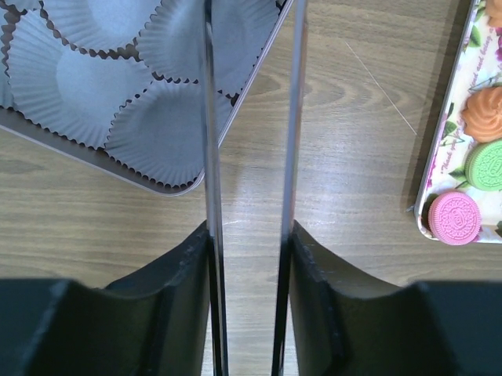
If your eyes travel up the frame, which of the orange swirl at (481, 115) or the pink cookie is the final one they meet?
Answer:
The orange swirl.
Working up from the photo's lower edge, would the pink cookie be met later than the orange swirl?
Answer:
No.
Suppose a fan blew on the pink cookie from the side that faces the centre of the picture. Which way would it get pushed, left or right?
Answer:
Right.
